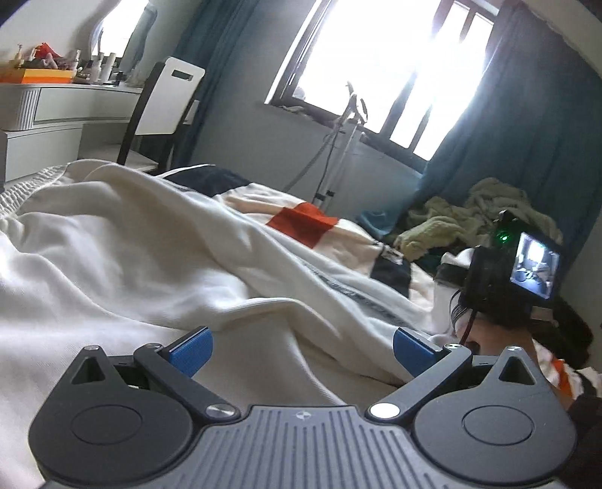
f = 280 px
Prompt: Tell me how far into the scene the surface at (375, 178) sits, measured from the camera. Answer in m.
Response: ~1.60 meters

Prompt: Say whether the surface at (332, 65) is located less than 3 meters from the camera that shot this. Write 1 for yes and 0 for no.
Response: 1

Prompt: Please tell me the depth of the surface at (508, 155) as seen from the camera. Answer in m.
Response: ~1.31 meters

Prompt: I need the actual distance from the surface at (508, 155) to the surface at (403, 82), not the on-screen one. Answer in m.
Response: ~0.80 meters

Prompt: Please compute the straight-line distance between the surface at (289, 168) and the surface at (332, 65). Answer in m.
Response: ~0.77 meters

